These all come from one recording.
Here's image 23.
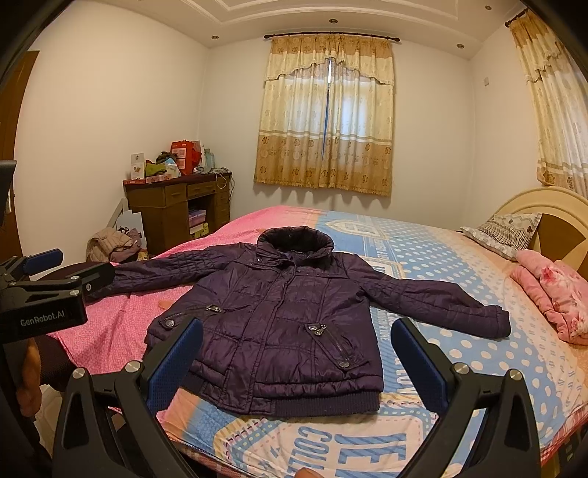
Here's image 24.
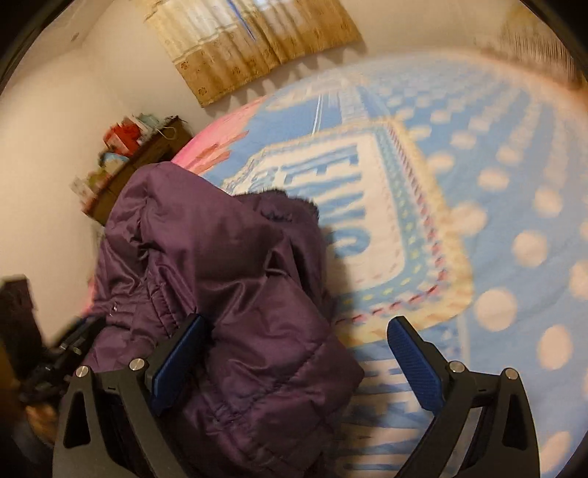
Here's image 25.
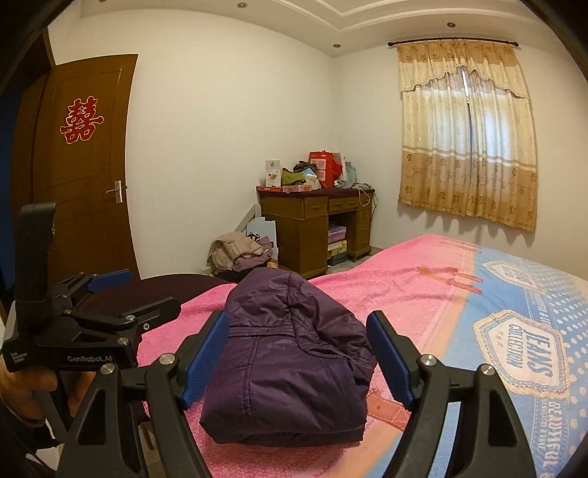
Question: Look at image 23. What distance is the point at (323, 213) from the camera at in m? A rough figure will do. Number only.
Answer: 1.4

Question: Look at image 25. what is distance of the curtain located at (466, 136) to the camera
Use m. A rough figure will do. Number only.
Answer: 1.3

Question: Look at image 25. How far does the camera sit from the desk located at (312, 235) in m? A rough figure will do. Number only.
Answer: 1.7

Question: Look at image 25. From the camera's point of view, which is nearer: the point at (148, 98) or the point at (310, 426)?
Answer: point at (310, 426)

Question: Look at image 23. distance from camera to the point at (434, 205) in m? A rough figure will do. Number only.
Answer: 1.9

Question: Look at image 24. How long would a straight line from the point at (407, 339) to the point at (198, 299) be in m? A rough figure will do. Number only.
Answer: 0.1

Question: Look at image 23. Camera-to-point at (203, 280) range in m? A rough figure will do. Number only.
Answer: 0.5

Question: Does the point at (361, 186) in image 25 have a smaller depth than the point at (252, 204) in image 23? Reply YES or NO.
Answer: YES

